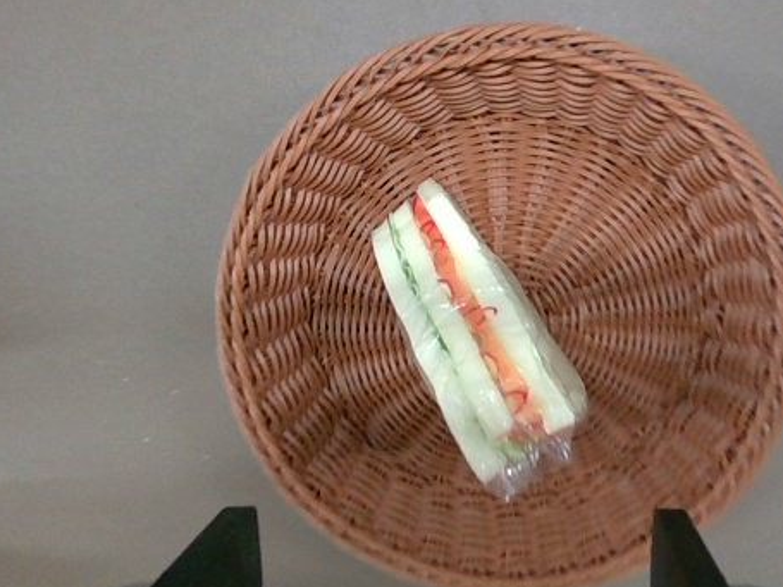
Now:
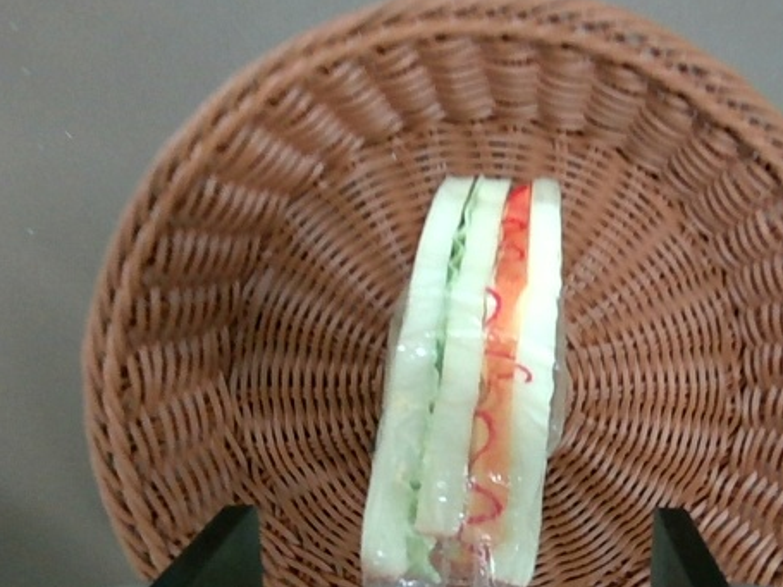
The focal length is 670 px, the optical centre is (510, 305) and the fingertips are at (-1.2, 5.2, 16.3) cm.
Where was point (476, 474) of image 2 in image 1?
[502, 387]
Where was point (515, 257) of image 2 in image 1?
[439, 247]
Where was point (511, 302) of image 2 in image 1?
[454, 275]
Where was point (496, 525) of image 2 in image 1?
[530, 404]
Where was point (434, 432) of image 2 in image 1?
[465, 383]
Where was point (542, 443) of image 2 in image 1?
[527, 341]
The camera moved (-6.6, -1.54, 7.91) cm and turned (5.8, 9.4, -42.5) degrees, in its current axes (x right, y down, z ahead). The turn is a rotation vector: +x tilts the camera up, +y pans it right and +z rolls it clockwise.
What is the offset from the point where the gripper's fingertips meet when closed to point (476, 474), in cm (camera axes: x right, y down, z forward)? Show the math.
Same point in image 1: (502, 387)
Lens distortion: small
Without the rotation = (502, 387) rotated by (-5.8, -9.4, 42.5) degrees = (319, 385)
Shift in x = 319 - 476 = -157 px
Pixels from centre = 319 - 510 = -191 px
Depth = (focal length * move right - pixels from centre * move ahead) / shift = (670 * (-6.6) - (-191) * 7.91) / (-157) = (-4422 - (-1510.81)) / (-157) = -2911.19 / (-157) = 18.5 cm
Right of the camera = (x - centre x) * depth / focal length = (476 - 510) * 18.5 / 670 = -0.9 cm
Down from the camera = (y - centre y) * depth / focal length = (474 - 305) * 18.5 / 670 = 4.7 cm
From the fingertips = (right, down, depth) - fingertips = (-0.9, 4.7, 18.5) - (-1.2, 5.2, 16.3) = (0.3, -0.5, 2.2) cm
Between the fingers? no
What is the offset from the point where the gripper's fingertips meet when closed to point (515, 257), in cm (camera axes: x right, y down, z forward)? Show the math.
Same point in image 1: (439, 247)
Lens distortion: small
Without the rotation = (439, 247) rotated by (-5.8, -9.4, 42.5) degrees = (371, 236)
Shift in x = 371 - 515 = -144 px
Pixels from centre = 371 - 510 = -139 px
Depth = (focal length * move right - pixels from centre * move ahead) / shift = (670 * (-6.6) - (-139) * 7.91) / (-144) = (-4422 - (-1099.49)) / (-144) = -3322.51 / (-144) = 23.1 cm
Right of the camera = (x - centre x) * depth / focal length = (515 - 510) * 23.1 / 670 = 0.2 cm
Down from the camera = (y - centre y) * depth / focal length = (257 - 305) * 23.1 / 670 = -1.7 cm
From the fingertips = (right, down, depth) - fingertips = (0.2, -1.7, 23.1) - (-1.2, 5.2, 16.3) = (1.4, -6.9, 6.8) cm
Between the fingers? no
